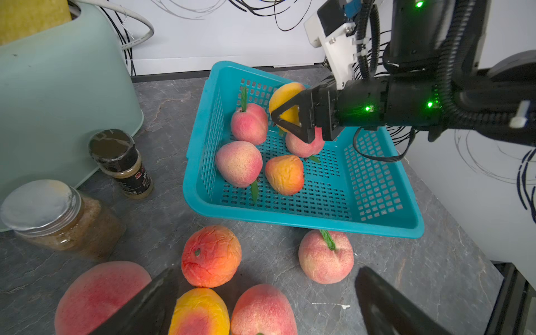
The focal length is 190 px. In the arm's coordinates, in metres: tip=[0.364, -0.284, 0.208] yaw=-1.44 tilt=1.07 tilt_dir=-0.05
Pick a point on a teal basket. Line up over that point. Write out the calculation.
Teal basket: pixel (356, 196)
Spot straight below the gripper: (220, 290)
Gap right in the image ≈ 0.257 m
Gap up in the image ≈ 0.160 m
Image right, in the arm's axes = (cos(yaw), sin(yaw)) = (cos(-1.44), sin(-1.44)) = (0.130, -0.991)
Image up, in the arm's axes = (-sin(yaw), cos(yaw)) = (0.991, 0.130)
Move = gap right × image right + gap up × image up = 0.257 × (0.130, -0.991) + 0.160 × (0.991, 0.130) = (0.192, -0.234) m
New position = tip + move = (0.364, -0.284) + (0.192, -0.234) = (0.556, -0.518) m
Length of the move = √(0.192² + (-0.234)²) = 0.303 m
Lined up before the move (within 0.02 m)? 0.303 ≥ 0.02, so no
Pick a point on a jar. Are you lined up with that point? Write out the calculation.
Jar: pixel (62, 220)
Spot straight below the gripper: (220, 290)
Gap right in the image ≈ -0.148 m
Gap up in the image ≈ 0.043 m
Image right, in the arm's axes = (cos(yaw), sin(yaw)) = (cos(-1.44), sin(-1.44)) = (0.130, -0.991)
Image up, in the arm's axes = (-sin(yaw), cos(yaw)) = (0.991, 0.130)
Move = gap right × image right + gap up × image up = -0.148 × (0.130, -0.991) + 0.043 × (0.991, 0.130) = (0.023, 0.152) m
New position = tip + move = (0.364, -0.284) + (0.023, 0.152) = (0.387, -0.132) m
Length of the move = √(0.023² + 0.152²) = 0.154 m
Lined up (within 0.02 m)? 0.154 ≥ 0.02, so no
